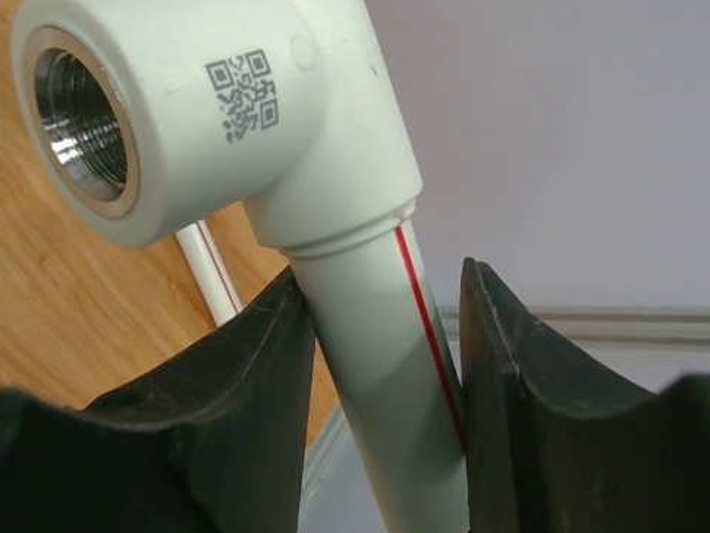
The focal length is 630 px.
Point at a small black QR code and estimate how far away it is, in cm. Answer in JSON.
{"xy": [241, 75], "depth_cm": 8.8}
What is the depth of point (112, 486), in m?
0.048
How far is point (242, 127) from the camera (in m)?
0.090
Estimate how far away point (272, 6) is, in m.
0.096
